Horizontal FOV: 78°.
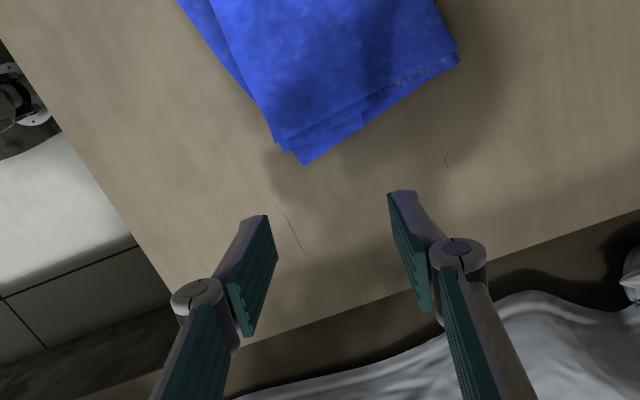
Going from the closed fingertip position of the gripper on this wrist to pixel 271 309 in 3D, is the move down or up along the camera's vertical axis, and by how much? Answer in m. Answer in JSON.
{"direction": "down", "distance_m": 0.059}

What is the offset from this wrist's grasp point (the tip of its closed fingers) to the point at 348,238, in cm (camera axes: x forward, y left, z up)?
(9.0, -1.4, -0.6)

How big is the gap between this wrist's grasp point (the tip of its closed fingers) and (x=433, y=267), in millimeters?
57

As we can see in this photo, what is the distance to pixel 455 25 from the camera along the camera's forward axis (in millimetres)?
213

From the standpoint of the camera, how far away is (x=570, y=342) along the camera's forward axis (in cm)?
23.8

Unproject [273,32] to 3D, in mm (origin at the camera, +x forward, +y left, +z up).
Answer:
(195, 23, 82)

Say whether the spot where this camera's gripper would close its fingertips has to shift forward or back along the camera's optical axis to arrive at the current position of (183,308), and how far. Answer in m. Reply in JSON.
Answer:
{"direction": "back", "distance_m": 0.048}

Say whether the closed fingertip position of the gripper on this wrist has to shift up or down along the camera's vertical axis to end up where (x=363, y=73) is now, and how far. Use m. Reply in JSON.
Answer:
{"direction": "up", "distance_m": 0.085}

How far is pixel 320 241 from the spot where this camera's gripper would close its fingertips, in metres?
0.091

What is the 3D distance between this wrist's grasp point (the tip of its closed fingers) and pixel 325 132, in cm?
7.7

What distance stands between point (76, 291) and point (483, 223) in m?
0.779

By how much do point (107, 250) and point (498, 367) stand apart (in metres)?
0.780

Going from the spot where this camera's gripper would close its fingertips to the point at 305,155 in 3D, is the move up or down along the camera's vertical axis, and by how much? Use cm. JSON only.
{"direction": "up", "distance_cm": 4.5}

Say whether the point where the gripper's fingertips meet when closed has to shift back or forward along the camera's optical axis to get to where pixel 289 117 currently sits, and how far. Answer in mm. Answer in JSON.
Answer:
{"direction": "forward", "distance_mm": 37}

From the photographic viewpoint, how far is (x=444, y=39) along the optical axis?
0.200 m

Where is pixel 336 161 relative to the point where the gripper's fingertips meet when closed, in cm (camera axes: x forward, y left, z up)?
(6.9, -0.5, 4.2)

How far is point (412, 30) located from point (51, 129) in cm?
64.5

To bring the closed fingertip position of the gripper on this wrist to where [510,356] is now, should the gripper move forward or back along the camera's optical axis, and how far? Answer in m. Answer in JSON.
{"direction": "back", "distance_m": 0.083}

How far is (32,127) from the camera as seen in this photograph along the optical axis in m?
0.632

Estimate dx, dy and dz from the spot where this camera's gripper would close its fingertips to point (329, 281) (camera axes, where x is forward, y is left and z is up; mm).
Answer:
(103, -2, -37)
